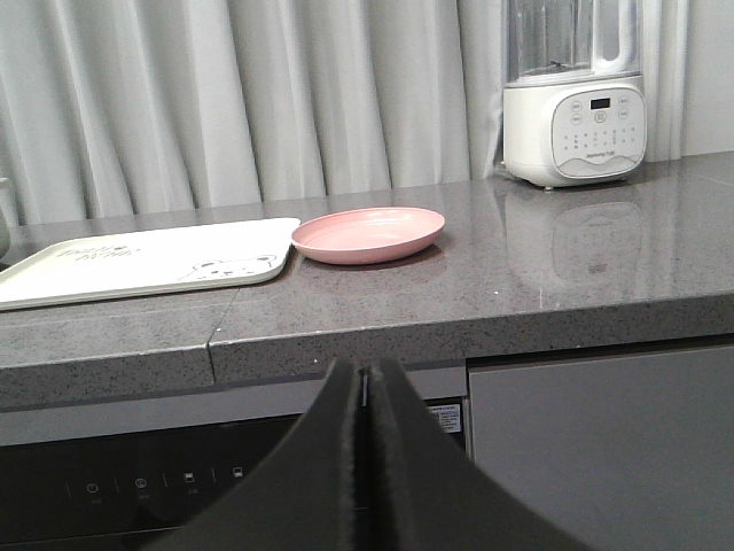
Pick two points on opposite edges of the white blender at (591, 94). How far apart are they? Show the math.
Real span ≈ 21.7 cm
Edge pixels: (504, 94), (641, 94)
Span in the image = 641 - 504 = 137 px
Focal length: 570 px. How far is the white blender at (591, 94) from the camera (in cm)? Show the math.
Distance = focal length × real span / span in the image = 570 × 21.7 / 137 = 90.3 cm
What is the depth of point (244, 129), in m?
1.072
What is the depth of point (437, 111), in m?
1.074
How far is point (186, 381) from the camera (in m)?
0.511
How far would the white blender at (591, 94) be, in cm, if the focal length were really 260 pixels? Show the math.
Distance = focal length × real span / span in the image = 260 × 21.7 / 137 = 41.2 cm
